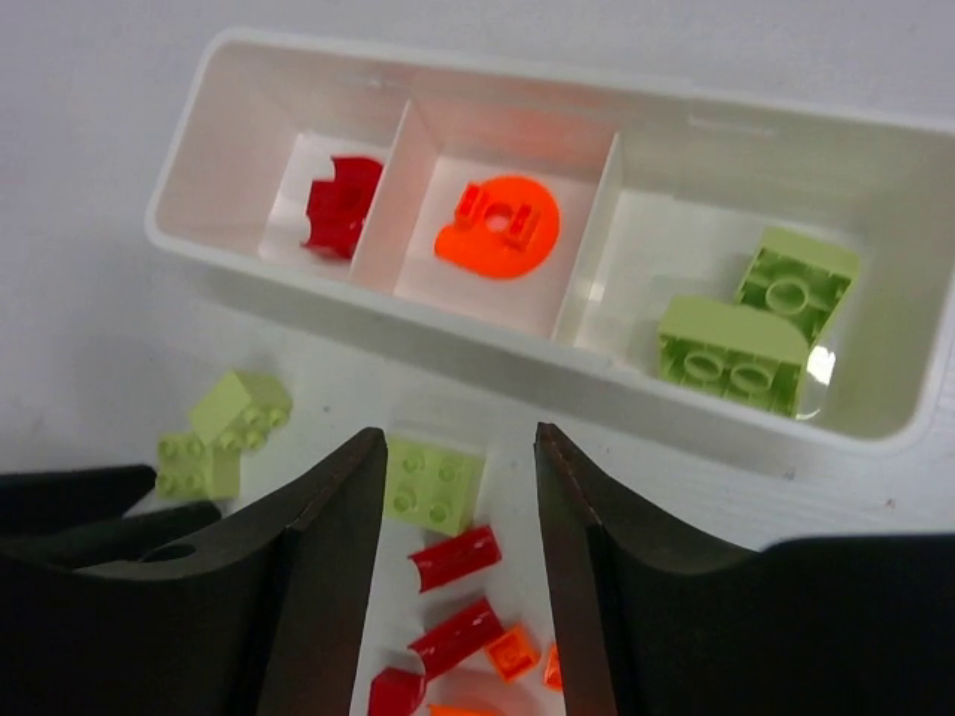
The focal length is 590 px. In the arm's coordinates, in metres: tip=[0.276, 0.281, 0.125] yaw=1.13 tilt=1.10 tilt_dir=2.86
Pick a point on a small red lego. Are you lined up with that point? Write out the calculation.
Small red lego: at (472, 551)
Spot straight below the gripper: (541, 456)
Gap right in the picture ≈ -0.028 m
Gap up in the picture ≈ -0.037 m
Picture right, in the arm's axes = (cos(yaw), sin(yaw)) = (cos(1.13), sin(1.13)) = (0.427, 0.904)
Picture up, in the arm's axes = (-sin(yaw), cos(yaw)) = (-0.904, 0.427)
Move = gap right · picture right + gap up · picture up = -0.028 · (0.427, 0.904) + (-0.037) · (-0.904, 0.427) = (0.021, -0.041) m
Goal = tip + move = (0.276, 0.281) + (0.021, -0.041) = (0.297, 0.240) m
Distance to move = √(0.021² + (-0.041)²) = 0.046 m
Lined up (within 0.02 m)? 0.046 ≥ 0.02, so no
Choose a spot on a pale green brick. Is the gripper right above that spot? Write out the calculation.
Pale green brick: at (236, 416)
Spot straight below the gripper: (541, 456)
Gap right in the picture ≈ -0.125 m
Gap up in the picture ≈ 0.019 m
Picture right, in the arm's axes = (cos(yaw), sin(yaw)) = (cos(1.13), sin(1.13)) = (0.427, 0.904)
Picture up, in the arm's axes = (-sin(yaw), cos(yaw)) = (-0.904, 0.427)
Move = gap right · picture right + gap up · picture up = -0.125 · (0.427, 0.904) + 0.019 · (-0.904, 0.427) = (-0.071, -0.105) m
Goal = tip + move = (0.276, 0.281) + (-0.071, -0.105) = (0.205, 0.176) m
Distance to move = √((-0.071)² + (-0.105)²) = 0.127 m
Lined up (within 0.02 m)? 0.127 ≥ 0.02, so no
